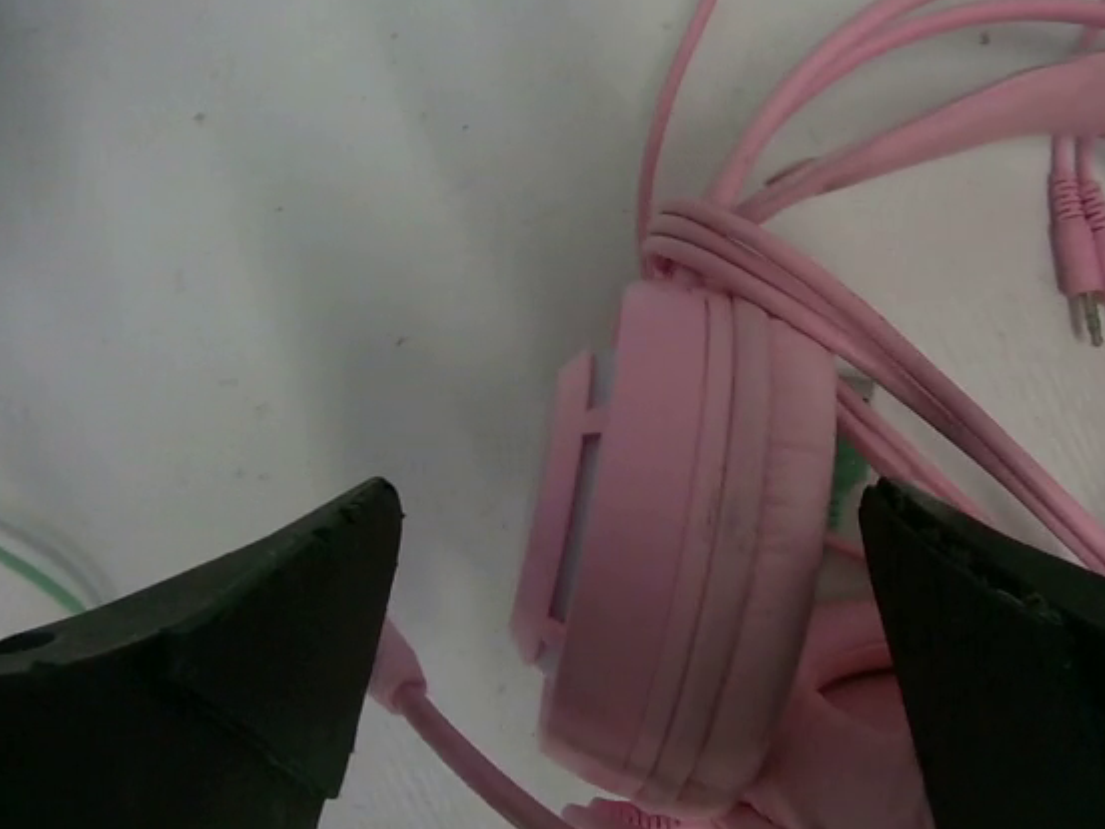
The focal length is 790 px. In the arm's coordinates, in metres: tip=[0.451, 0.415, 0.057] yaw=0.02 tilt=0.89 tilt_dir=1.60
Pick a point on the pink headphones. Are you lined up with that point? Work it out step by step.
Pink headphones: pixel (725, 703)
Going straight down, the gripper lands at: (629, 497)
Gap right in the image ~ 0.016 m
Gap up in the image ~ -0.032 m
Image right, in the arm's axes = (cos(yaw), sin(yaw)) = (cos(0.02), sin(0.02)) = (1.000, 0.020)
Image up, in the arm's axes = (-sin(yaw), cos(yaw)) = (-0.020, 1.000)
Move = gap right * image right + gap up * image up = 0.016 * (1.000, 0.020) + (-0.032) * (-0.020, 1.000) = (0.017, -0.032) m
New position = tip + move = (0.451, 0.415) + (0.017, -0.032) = (0.468, 0.383) m
Length of the move = sqrt(0.017**2 + (-0.032)**2) = 0.036 m
Lined up (within 0.02 m)? 0.036 >= 0.02, so no
